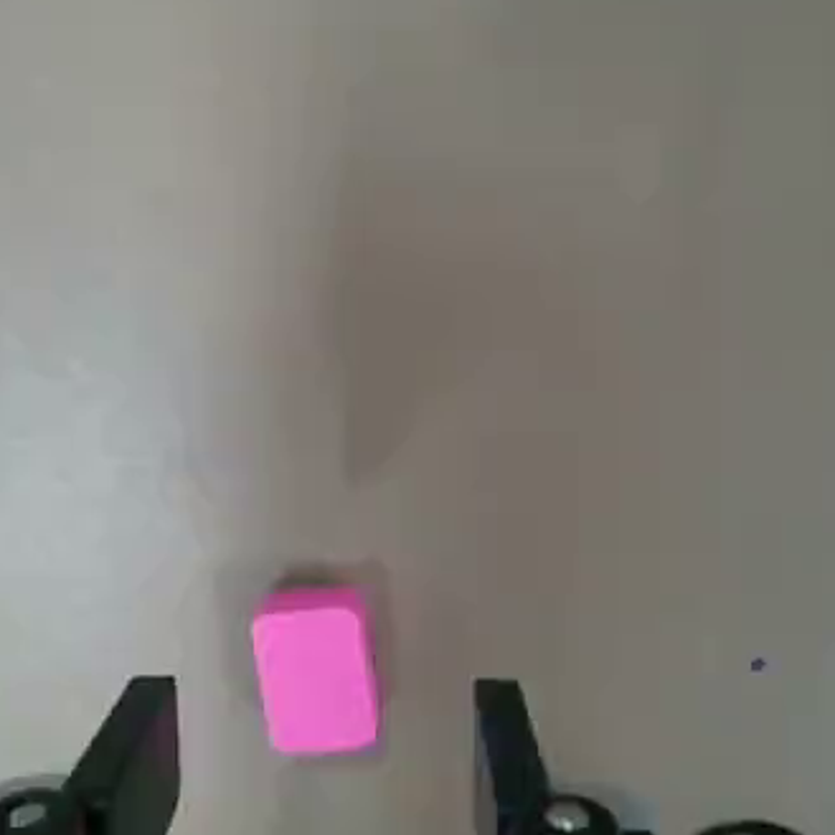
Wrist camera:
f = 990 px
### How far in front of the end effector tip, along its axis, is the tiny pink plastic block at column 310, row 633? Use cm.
The axial distance from the jaws to the tiny pink plastic block at column 310, row 633 is 4.9 cm.

